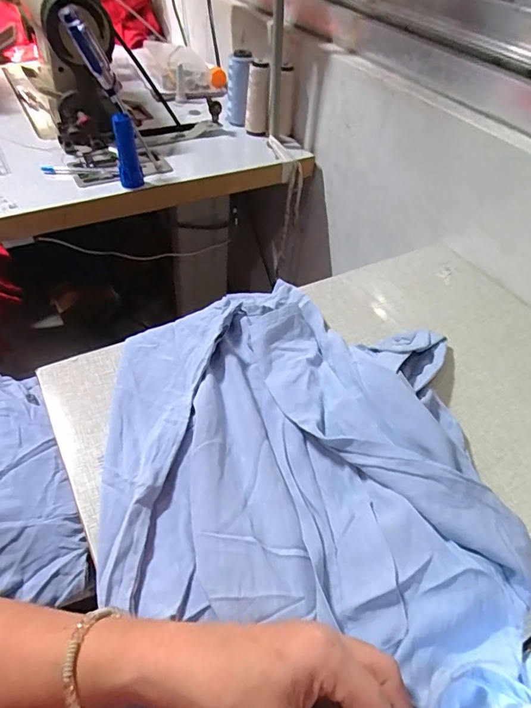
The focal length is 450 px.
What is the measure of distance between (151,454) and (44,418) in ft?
0.959

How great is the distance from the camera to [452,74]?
0.584 metres

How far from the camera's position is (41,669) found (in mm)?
234

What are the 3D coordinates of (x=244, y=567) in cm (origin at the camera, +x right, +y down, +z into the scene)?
(-1.4, 14.2, 30.0)

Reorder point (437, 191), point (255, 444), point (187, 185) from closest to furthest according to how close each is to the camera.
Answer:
point (255, 444) < point (437, 191) < point (187, 185)

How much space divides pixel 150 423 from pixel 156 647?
186 mm

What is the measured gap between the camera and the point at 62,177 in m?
0.693

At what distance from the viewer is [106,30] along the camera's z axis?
650 mm

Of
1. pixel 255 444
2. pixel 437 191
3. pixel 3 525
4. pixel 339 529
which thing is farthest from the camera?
pixel 437 191

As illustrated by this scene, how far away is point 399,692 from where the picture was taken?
0.783 feet

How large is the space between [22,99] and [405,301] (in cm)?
82.7

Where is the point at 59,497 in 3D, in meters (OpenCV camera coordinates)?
(-0.237, 0.166, 0.522)

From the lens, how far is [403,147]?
0.659 meters

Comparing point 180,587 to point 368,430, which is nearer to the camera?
point 180,587

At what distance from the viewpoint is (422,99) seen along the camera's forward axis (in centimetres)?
61.8

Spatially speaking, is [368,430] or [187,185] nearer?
[368,430]

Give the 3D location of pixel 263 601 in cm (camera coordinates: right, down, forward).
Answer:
(-0.1, 15.8, 28.9)

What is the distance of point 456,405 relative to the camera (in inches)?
17.26

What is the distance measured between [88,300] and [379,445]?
1.311 metres

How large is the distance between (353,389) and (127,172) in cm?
49.5

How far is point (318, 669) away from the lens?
0.712ft

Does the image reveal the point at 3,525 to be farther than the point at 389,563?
Yes

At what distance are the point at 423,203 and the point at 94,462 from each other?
0.564 metres
